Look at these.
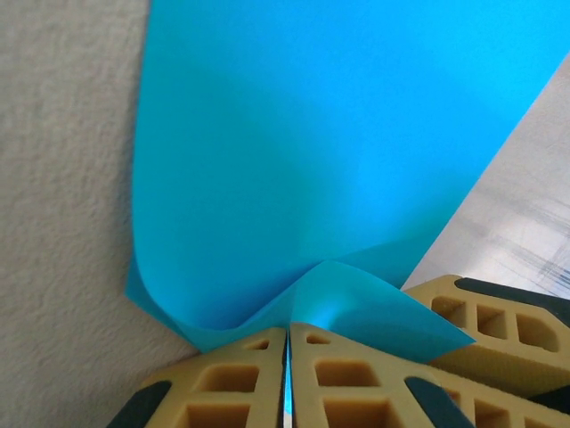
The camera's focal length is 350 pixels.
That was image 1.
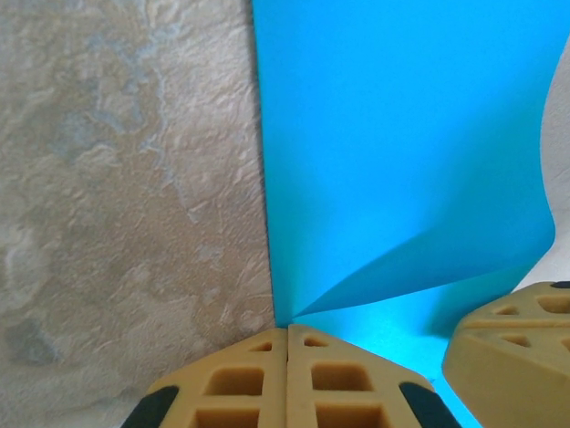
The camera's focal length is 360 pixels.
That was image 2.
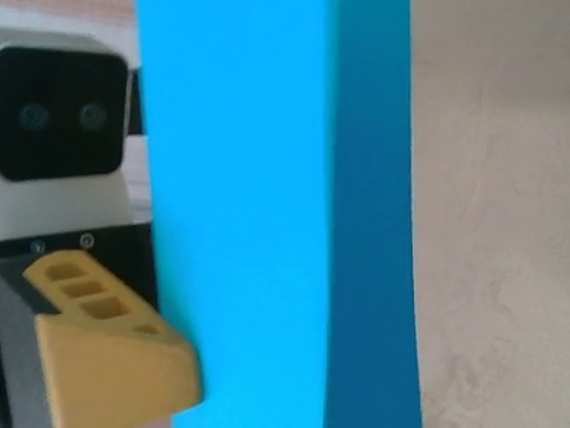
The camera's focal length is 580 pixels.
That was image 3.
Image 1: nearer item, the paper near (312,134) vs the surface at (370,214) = the paper near (312,134)
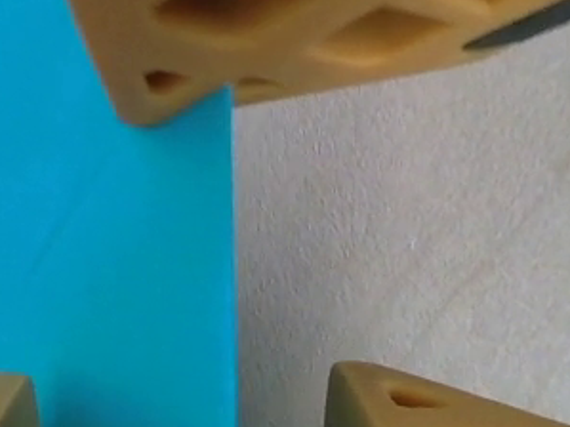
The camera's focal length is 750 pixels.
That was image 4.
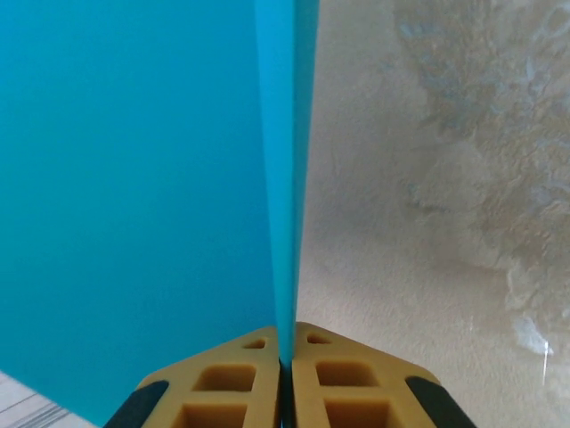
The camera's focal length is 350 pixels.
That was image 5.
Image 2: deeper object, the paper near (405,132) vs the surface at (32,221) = the paper near (405,132)
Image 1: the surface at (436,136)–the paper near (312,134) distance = 1.8 inches
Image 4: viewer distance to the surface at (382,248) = 5.4 inches
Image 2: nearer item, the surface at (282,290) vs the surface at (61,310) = the surface at (61,310)
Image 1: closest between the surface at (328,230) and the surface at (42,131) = the surface at (42,131)
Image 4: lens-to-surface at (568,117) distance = 5.6 inches
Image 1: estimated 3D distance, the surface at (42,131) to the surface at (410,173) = 3.2 inches
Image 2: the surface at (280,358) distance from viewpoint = 2.9 inches
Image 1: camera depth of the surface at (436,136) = 3.6 inches
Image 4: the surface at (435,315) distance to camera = 5.3 inches
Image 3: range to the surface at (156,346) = 5.3 inches
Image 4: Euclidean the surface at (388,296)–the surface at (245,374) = 1.1 inches
